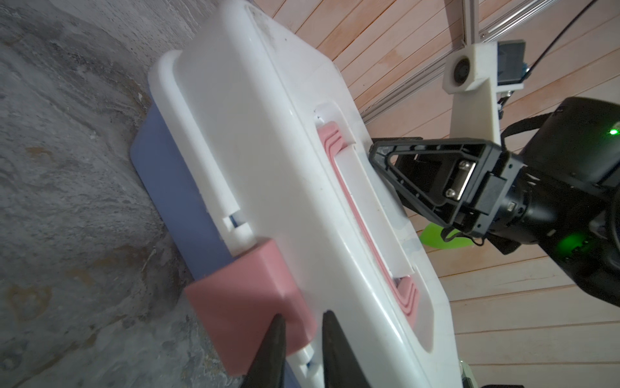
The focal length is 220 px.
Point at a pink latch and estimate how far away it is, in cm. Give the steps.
Pixel: (247, 303)
Endpoints: (209, 335), (298, 287)
Size in pixels = √((298 − 209)² + (335 − 287)²) = 101 px
True size ≈ 4.8 cm
Distance from the camera = focal length × true size / size in pixels = 220 × 4.8 / 101 = 10.5 cm
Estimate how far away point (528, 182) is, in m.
0.20
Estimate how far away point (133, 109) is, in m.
0.17
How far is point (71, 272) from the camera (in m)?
0.12
